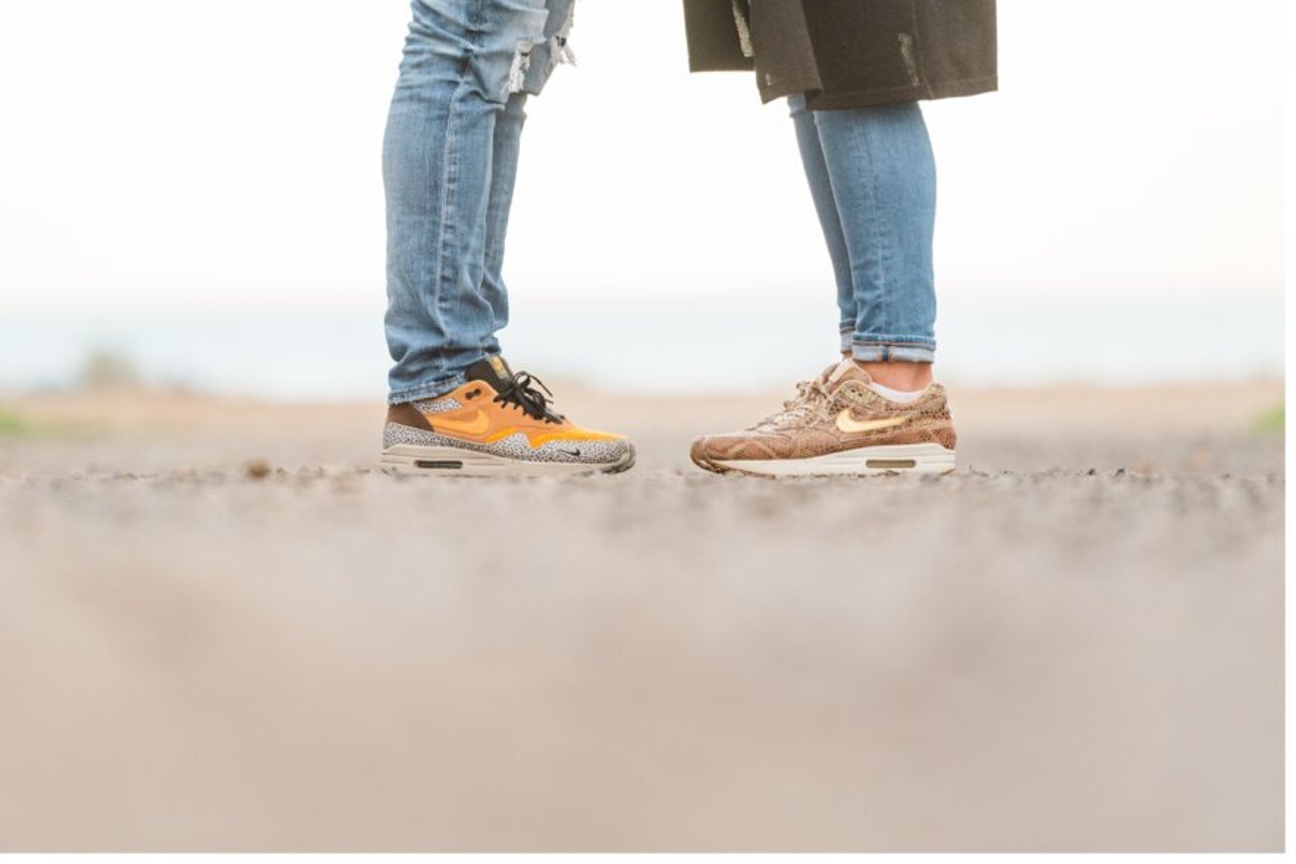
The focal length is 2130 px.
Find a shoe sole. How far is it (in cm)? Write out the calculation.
Position in the image: (850, 464)
Edge pixels: (696, 464), (956, 458)
Span in the image = sqrt((956 - 696)^2 + (464 - 458)^2) = 260 px
True span: about 29.3 cm
Depth = focal length * true span / span in the image = 2130 * 29.3 / 260 = 240.0 cm
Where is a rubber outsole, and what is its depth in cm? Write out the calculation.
Position in the image: (485, 464)
Edge pixels: (382, 461), (628, 467)
Span in the image = sqrt((628 - 382)^2 + (467 - 461)^2) = 246 px
True span: about 28.1 cm
Depth = focal length * true span / span in the image = 2130 * 28.1 / 246 = 243.3 cm
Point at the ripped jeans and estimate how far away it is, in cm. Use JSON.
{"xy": [473, 99], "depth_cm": 237.9}
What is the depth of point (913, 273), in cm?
239.4
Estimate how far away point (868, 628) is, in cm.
172.0
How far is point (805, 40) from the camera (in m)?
2.386
